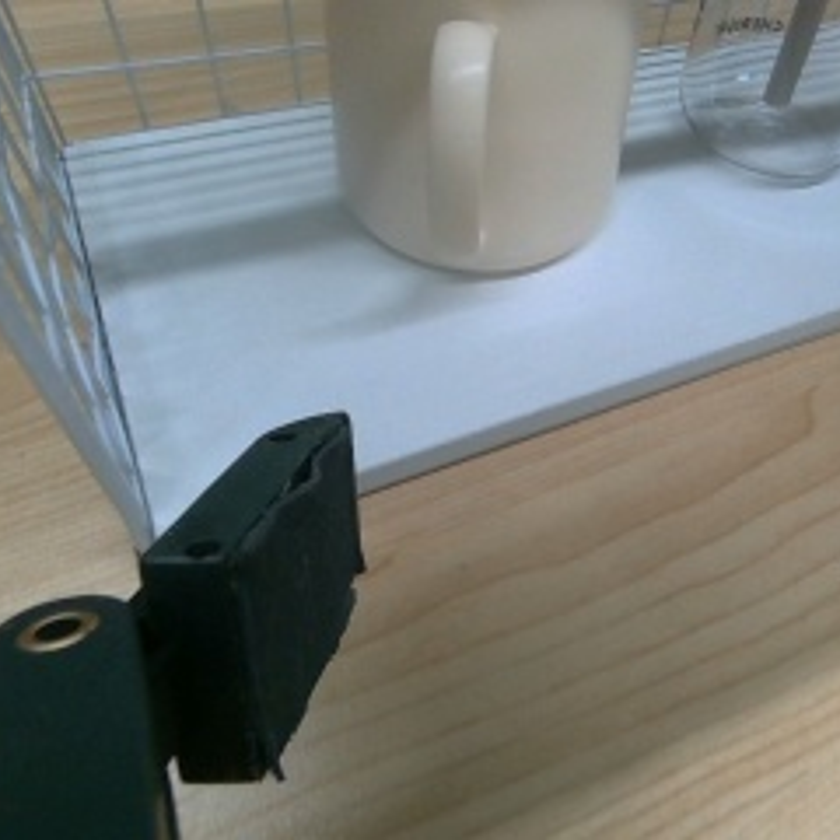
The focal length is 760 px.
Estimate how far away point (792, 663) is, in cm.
18.0
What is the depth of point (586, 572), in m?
0.189
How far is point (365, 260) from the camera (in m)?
0.223
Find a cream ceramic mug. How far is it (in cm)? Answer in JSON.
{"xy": [477, 82], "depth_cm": 15.2}
